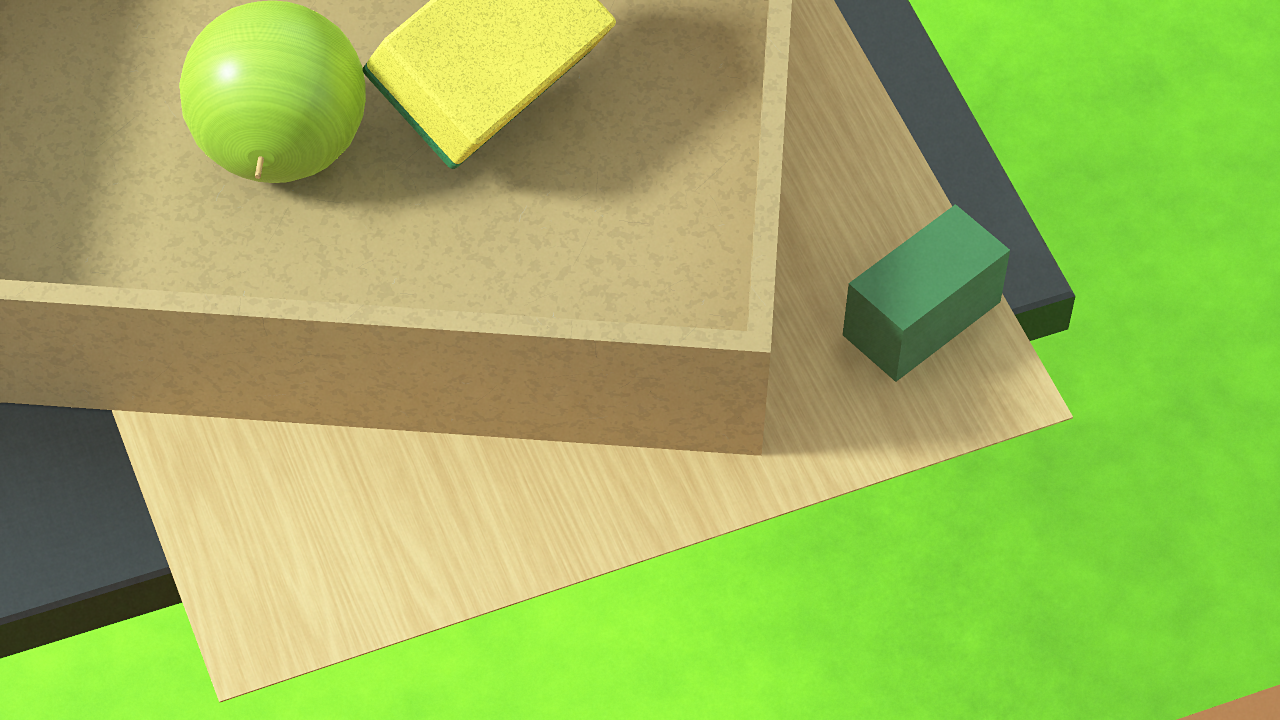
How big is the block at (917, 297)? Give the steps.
Actual span ~ 7.5 cm
Edges: (855, 345), (995, 238)
Span in pixels = sqrt((995 - 855)**2 + (345 - 238)**2) = 176 px
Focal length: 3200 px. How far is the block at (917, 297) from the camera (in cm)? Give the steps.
Depth = focal length * actual span / span in pixels = 3200 * 7.5 / 176 = 136.4 cm
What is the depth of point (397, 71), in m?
1.368
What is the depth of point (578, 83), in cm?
144.9
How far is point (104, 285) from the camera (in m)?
1.379
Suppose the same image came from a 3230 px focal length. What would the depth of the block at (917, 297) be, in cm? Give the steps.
Depth = focal length * actual span / span in pixels = 3230 * 7.5 / 176 = 137.6 cm
